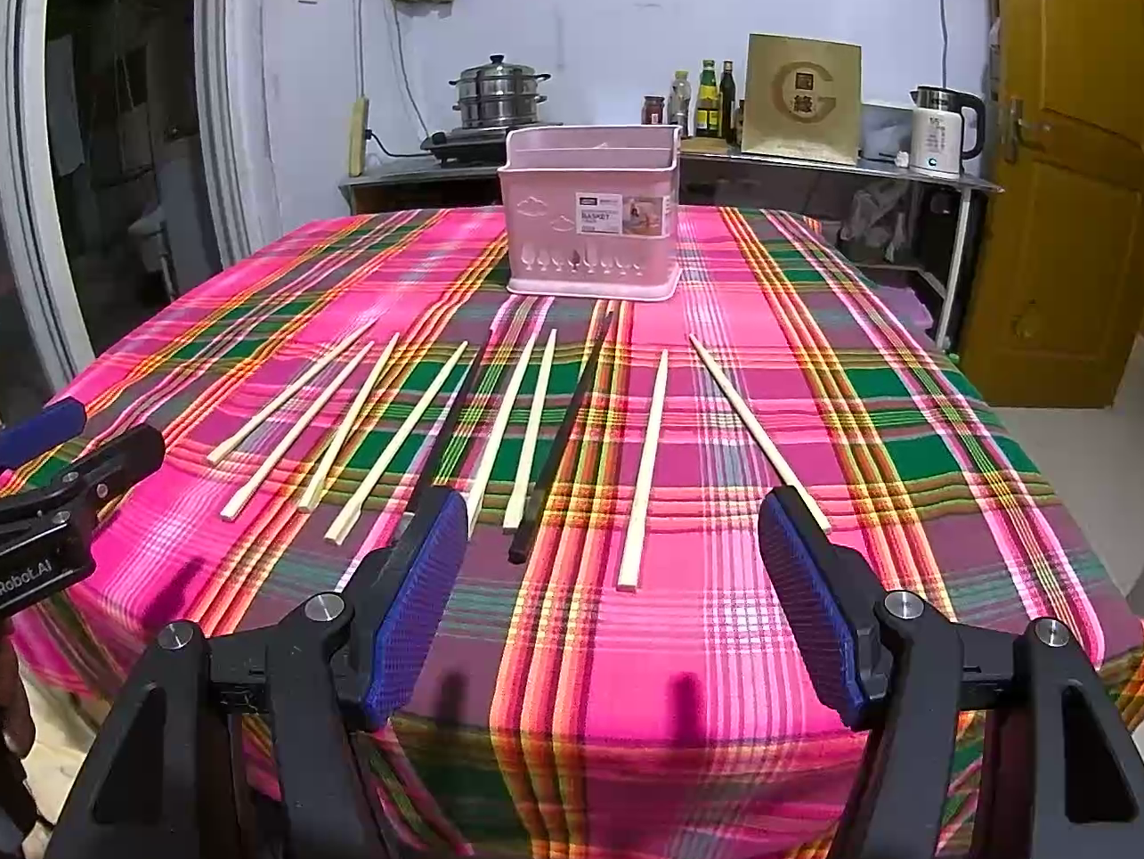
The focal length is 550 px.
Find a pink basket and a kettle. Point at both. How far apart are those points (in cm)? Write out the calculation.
Pink basket: at (590, 196), depth ≈ 42.3 cm
Kettle: at (936, 140), depth ≈ 112.7 cm
Gap across the image ≈ 94.0 cm
Depth gap = 112.7 − 42.3 = 70.4 cm
Straight-line distance = √(gap across the image² + depth gap²) = √(94.0² + 70.4²) = 117.4 cm
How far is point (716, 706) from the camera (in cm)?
15.0
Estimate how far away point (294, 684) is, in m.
0.05
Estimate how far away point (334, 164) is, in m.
1.35
